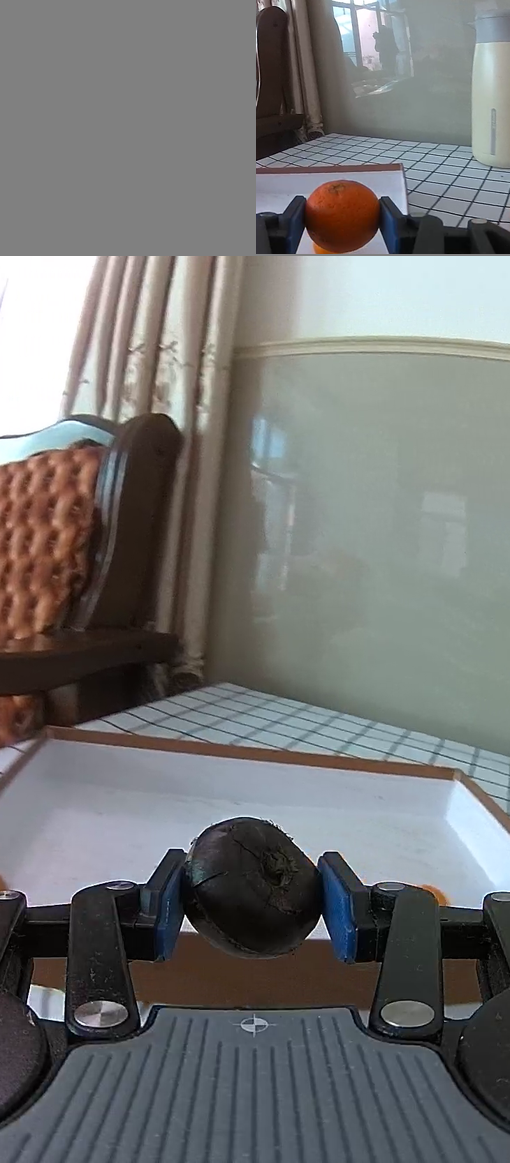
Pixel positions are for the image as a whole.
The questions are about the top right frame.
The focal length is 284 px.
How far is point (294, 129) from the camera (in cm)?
85.2
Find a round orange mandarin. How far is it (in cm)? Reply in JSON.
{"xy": [343, 215], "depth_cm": 11.9}
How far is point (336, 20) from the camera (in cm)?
77.4
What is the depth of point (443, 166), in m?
0.494
